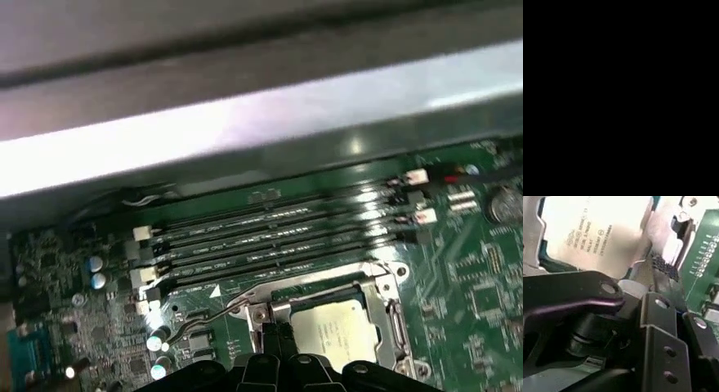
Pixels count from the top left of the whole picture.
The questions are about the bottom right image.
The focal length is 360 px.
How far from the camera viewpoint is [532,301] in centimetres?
9.1

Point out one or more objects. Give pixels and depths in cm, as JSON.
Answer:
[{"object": "cpu", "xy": [599, 215], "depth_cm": 15.2}]

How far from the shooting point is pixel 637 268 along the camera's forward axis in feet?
0.52

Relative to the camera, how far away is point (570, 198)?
15.0 cm

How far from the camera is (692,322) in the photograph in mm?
124

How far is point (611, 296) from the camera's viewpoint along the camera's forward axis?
113mm

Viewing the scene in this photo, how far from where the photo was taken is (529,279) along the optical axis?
0.325 feet

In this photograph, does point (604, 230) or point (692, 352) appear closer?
point (692, 352)

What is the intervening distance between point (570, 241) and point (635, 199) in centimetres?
3.4

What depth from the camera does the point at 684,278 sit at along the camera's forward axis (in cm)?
17.5

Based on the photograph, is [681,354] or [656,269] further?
[656,269]

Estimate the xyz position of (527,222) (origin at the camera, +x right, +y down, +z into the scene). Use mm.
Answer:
(-41, -31, 157)

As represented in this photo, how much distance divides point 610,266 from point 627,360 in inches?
2.89

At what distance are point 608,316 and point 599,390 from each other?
0.04 m

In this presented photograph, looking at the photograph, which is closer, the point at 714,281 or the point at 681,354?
the point at 681,354

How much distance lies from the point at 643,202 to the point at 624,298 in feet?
0.17

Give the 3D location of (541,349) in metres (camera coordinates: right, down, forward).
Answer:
(-0.023, 0.016, 0.104)

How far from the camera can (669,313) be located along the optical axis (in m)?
0.12
